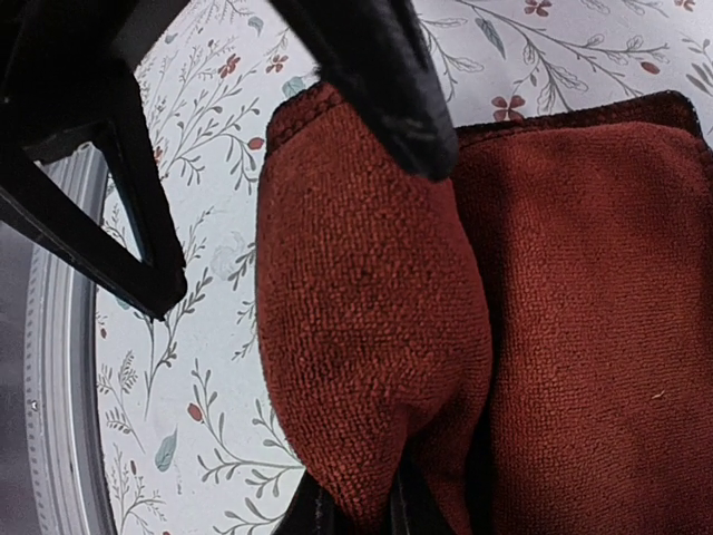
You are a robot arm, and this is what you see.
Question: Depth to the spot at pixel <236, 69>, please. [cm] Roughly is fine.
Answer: approximately 21 cm

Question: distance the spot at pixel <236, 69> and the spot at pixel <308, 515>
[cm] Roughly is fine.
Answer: approximately 23 cm

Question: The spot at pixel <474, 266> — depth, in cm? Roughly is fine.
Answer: approximately 8 cm

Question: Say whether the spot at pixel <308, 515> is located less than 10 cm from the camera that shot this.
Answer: yes

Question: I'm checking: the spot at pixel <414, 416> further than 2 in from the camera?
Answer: yes

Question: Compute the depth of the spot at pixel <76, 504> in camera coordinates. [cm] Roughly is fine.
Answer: approximately 19 cm

